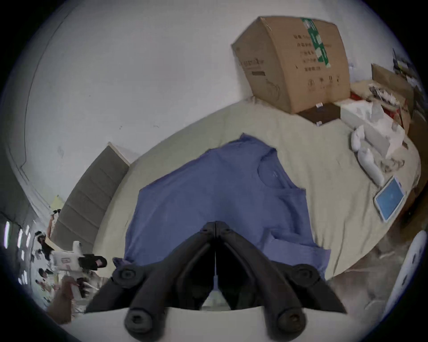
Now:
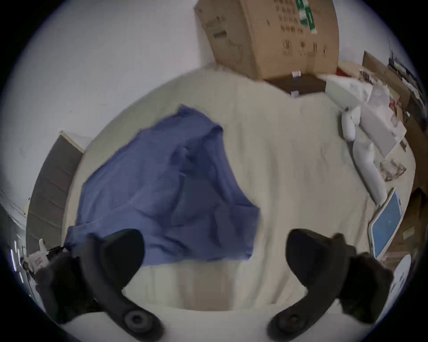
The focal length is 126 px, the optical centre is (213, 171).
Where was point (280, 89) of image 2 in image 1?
[308, 120]
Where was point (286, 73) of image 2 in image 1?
[312, 105]
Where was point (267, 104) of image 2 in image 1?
[301, 133]
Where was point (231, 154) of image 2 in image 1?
[284, 164]
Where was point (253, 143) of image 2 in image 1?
[296, 158]
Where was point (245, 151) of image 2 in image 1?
[292, 163]
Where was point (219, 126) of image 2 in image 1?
[274, 148]
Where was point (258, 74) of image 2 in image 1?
[292, 109]
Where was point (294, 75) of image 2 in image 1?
[318, 106]
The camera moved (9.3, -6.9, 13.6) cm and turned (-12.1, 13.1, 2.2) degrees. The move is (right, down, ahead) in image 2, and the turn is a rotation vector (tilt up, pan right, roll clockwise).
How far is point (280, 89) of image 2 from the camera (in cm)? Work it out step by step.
In image 1: (308, 120)
Lens distortion: too large to triangulate
Estimated depth ≈ 30.0 cm
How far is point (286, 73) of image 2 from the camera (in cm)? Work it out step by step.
In image 1: (312, 105)
Lens distortion: too large to triangulate
Estimated depth ≈ 33.6 cm
